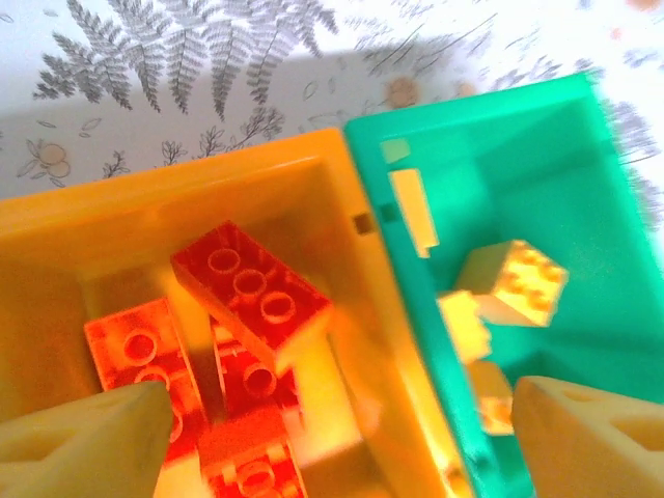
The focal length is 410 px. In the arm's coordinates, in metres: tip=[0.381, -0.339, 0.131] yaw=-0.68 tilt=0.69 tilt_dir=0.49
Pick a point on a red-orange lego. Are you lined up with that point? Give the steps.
Red-orange lego: pixel (273, 311)
Going straight down, the gripper lands at: (291, 369)
Error right in the image ≈ -0.008 m
Error up in the image ≈ 0.022 m
Image right, in the arm's axes = (cos(yaw), sin(yaw)) = (cos(-0.68), sin(-0.68)) = (0.778, -0.629)
Image up, in the arm's axes = (-sin(yaw), cos(yaw)) = (0.629, 0.778)
Move = error right * image right + error up * image up = -0.008 * (0.778, -0.629) + 0.022 * (0.629, 0.778) = (0.008, 0.022) m
Goal = tip + move = (0.381, -0.339) + (0.008, 0.022) = (0.389, -0.317) m
Distance to move = sqrt(0.008^2 + 0.022^2) = 0.023 m
Lined up (within 0.02 m)? 0.023 >= 0.02, so no
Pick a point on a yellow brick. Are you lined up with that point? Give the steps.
Yellow brick: pixel (515, 282)
Going straight down, the gripper lands at: (291, 369)
Error right in the image ≈ 0.108 m
Error up in the image ≈ 0.036 m
Image right, in the arm's axes = (cos(yaw), sin(yaw)) = (cos(-0.68), sin(-0.68)) = (0.778, -0.629)
Image up, in the arm's axes = (-sin(yaw), cos(yaw)) = (0.629, 0.778)
Move = error right * image right + error up * image up = 0.108 * (0.778, -0.629) + 0.036 * (0.629, 0.778) = (0.107, -0.040) m
Goal = tip + move = (0.381, -0.339) + (0.107, -0.040) = (0.488, -0.379) m
Distance to move = sqrt(0.107^2 + (-0.040)^2) = 0.114 m
Lined up (within 0.02 m)? 0.114 >= 0.02, so no
